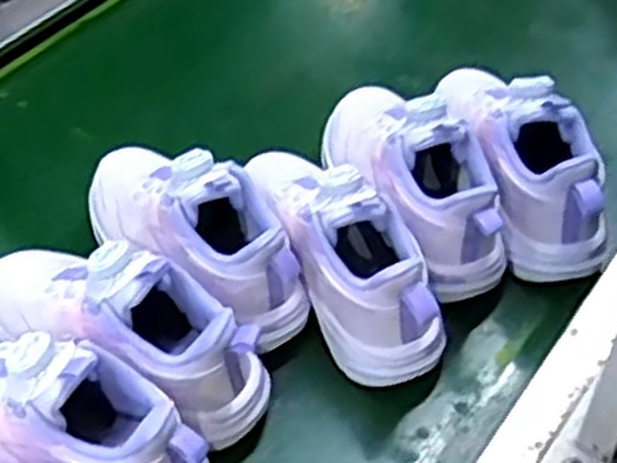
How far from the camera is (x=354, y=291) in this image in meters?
0.542

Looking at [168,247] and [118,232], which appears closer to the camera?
[168,247]

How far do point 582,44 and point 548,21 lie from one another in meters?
0.041

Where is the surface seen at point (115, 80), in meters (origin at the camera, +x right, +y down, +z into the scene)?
(-0.184, -0.144, 0.830)

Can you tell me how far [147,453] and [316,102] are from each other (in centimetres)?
43.5

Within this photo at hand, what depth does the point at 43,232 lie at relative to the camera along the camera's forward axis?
27.98 inches

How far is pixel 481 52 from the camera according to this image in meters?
0.843

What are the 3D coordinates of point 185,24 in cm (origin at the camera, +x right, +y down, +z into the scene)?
(-12.3, -20.8, 88.1)

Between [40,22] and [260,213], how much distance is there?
1.354 feet

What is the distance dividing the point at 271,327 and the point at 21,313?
0.538 feet

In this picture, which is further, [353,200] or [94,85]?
[94,85]

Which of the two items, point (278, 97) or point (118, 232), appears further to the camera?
point (278, 97)

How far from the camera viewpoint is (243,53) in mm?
854

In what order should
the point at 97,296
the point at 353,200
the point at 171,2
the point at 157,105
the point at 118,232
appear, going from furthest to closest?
the point at 171,2 > the point at 157,105 > the point at 118,232 > the point at 353,200 > the point at 97,296

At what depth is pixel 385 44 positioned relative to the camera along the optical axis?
0.851 metres

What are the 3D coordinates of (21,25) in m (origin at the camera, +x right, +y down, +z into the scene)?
(-0.287, -0.206, 0.862)

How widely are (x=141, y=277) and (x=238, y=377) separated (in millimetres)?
84

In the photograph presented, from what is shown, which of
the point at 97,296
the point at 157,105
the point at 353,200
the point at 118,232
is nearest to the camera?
the point at 97,296

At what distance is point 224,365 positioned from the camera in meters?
0.506

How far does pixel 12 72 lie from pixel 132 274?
1.344ft

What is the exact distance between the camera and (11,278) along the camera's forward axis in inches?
22.77

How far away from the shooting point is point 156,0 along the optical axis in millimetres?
909

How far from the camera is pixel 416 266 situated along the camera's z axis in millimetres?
511
